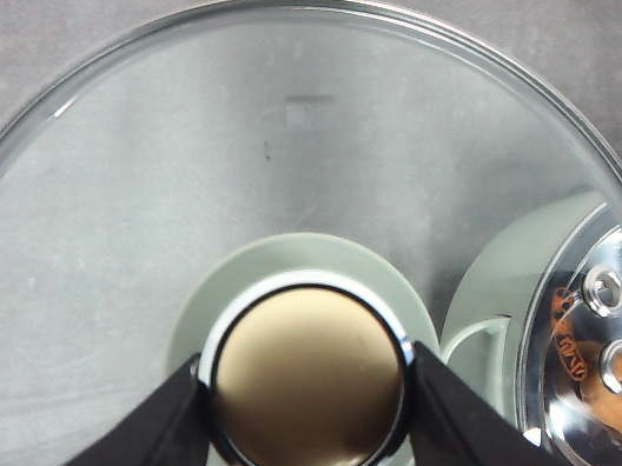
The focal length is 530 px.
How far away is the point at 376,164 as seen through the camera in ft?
1.353

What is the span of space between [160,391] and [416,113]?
1.191 ft

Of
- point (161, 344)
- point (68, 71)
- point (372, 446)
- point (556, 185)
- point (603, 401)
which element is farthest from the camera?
point (556, 185)

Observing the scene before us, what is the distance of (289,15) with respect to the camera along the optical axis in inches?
6.68

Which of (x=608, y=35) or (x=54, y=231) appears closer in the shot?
(x=54, y=231)

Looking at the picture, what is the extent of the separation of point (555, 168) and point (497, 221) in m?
0.063

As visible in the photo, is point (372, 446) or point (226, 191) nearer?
point (372, 446)

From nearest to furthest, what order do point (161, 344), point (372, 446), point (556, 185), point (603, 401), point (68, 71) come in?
point (372, 446), point (68, 71), point (603, 401), point (161, 344), point (556, 185)

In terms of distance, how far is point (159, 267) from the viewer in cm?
39.2

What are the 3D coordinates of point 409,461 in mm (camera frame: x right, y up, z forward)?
(23, -53, 123)

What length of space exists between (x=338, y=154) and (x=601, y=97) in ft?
0.706

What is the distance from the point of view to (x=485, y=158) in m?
0.416

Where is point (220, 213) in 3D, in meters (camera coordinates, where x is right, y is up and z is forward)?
(-0.067, 0.015, 0.401)

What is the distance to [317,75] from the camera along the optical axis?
1.385 feet

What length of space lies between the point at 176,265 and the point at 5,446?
0.165 metres

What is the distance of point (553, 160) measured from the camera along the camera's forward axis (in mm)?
417

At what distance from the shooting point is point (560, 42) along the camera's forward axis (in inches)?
16.98

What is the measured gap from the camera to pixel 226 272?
12.0cm

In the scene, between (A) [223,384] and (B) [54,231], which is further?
(B) [54,231]

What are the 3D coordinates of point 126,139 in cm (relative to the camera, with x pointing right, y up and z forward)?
(-13.9, 7.1, 40.7)

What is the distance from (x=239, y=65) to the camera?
0.421 m

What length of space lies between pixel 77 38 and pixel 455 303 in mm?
343

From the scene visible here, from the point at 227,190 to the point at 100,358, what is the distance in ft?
0.492
